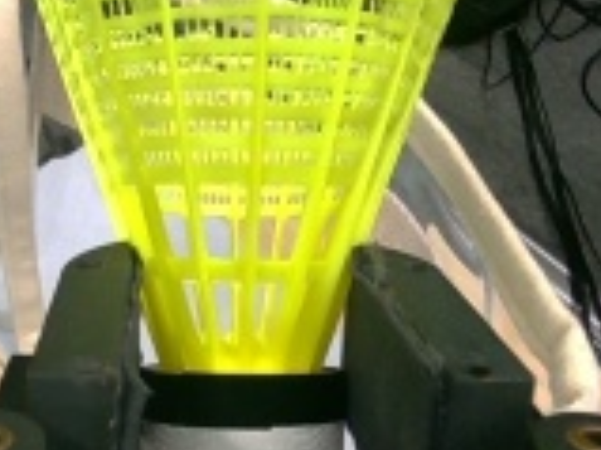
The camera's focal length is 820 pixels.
Depth order question: does pixel (595, 266) come after pixel (213, 432) going away from the camera? (Y/N) -> Y
Is pixel (270, 387) farther from the camera than pixel (54, 398), or is it the other way around? -> pixel (270, 387)
What distance is pixel (500, 119) from the camera at (mm)? -> 1492 millimetres
dist pixel (54, 398) to pixel (213, 432) (mm)? -> 24 millimetres
What distance is pixel (493, 429) from the camera at (mm)? -> 75 millimetres
How much distance lies between pixel (270, 387) and pixel (54, 414), point to point (mm)? -> 27 millimetres
Give me the direct distance from pixel (500, 119) to pixel (595, 266). Use mm. -> 322 millimetres
Pixel (54, 414) — depth (mm)? -> 70 millimetres
